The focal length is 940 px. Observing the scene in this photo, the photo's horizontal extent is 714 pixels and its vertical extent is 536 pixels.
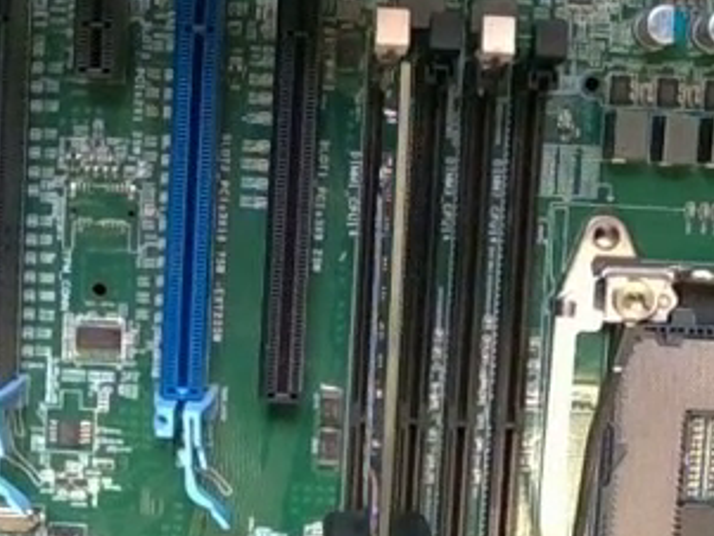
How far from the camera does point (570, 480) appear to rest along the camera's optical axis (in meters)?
0.21

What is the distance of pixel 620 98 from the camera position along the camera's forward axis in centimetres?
19.9

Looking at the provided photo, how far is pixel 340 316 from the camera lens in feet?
0.66

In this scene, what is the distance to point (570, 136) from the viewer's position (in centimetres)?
20.0

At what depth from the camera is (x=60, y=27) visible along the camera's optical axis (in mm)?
190

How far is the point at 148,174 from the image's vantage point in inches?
7.69

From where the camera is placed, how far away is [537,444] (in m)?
0.21

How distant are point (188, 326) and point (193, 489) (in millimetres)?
32

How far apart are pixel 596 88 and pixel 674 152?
21 millimetres

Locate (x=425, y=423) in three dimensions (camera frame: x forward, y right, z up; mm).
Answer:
(204, 14, -33)

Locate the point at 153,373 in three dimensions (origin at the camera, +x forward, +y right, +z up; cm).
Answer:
(20.1, -4.4, -2.3)

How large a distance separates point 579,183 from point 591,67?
0.03 meters

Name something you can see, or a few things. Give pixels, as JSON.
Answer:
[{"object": "ram stick", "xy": [392, 304]}]

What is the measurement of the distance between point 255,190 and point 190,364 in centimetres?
3.8

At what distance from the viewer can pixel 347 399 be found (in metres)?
0.20
